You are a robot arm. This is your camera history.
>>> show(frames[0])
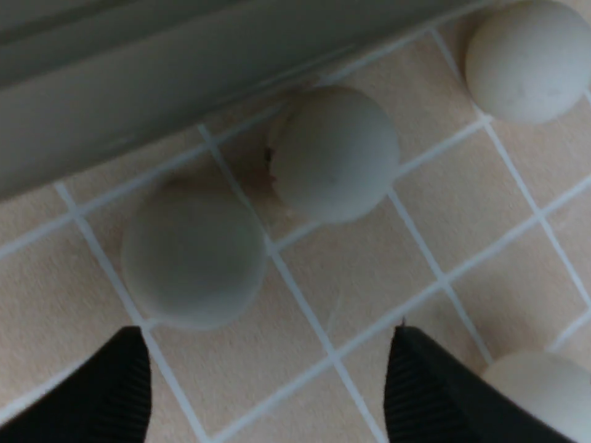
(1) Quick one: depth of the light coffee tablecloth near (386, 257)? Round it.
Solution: 0.19 m
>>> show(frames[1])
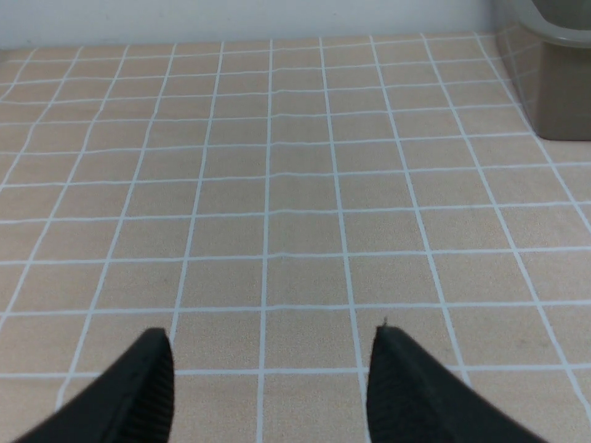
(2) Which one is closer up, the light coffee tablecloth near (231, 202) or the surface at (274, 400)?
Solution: the surface at (274, 400)
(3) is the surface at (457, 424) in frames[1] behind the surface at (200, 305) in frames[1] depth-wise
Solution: no
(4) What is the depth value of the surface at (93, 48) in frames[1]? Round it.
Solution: 0.55 m
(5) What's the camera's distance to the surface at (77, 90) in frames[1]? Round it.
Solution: 0.49 m
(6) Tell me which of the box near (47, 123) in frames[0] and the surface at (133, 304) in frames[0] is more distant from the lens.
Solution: the surface at (133, 304) in frames[0]
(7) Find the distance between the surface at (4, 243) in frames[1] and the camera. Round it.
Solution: 0.34 m
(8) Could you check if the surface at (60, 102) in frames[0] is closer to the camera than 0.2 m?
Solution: yes
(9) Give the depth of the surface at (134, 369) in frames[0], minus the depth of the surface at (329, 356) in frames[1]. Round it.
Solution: -0.18 m
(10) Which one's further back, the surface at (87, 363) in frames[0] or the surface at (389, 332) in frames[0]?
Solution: the surface at (389, 332) in frames[0]
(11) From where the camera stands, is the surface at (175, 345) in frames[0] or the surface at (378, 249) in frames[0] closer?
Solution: the surface at (175, 345) in frames[0]
